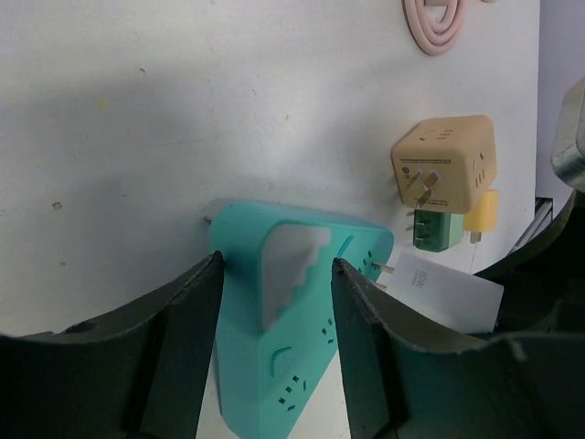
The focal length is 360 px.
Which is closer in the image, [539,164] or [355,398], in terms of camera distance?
[355,398]

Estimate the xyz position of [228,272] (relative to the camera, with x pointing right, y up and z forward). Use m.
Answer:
(-0.027, -0.022, 0.157)

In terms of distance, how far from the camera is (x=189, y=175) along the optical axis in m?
0.170

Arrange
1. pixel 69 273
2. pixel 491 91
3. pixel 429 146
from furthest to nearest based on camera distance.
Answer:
pixel 491 91 > pixel 429 146 > pixel 69 273

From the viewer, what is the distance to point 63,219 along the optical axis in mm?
137

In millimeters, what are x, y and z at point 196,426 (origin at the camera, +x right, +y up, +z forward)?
(-30, -64, 111)

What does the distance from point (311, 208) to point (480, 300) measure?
108 mm

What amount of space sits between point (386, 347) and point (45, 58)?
147mm

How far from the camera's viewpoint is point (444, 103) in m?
0.327

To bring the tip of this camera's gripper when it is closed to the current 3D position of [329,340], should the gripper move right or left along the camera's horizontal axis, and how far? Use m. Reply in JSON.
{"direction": "right", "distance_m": 0.028}

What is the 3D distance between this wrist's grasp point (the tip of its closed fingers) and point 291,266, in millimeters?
13

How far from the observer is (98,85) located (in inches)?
5.47

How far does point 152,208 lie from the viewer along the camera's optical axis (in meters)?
0.160

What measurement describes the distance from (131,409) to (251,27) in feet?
0.580

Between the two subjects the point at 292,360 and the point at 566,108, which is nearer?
the point at 566,108

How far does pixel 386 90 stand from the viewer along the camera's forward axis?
26.4cm

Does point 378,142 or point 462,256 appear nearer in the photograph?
point 378,142

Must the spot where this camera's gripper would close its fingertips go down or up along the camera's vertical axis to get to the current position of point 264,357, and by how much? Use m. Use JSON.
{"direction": "down", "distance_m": 0.044}

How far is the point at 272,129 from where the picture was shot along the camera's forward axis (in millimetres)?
199

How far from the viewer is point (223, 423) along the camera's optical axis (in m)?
0.203

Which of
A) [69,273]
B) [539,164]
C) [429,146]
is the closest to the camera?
[69,273]

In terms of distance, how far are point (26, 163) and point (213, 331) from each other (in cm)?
9.0

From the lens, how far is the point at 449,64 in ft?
1.063

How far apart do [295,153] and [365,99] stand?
0.248 ft

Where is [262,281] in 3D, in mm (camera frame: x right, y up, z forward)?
(-12, -25, 149)

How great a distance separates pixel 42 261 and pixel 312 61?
172 millimetres

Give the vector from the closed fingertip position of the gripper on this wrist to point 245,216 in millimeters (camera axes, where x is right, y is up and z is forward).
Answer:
(-14, 20, 10)
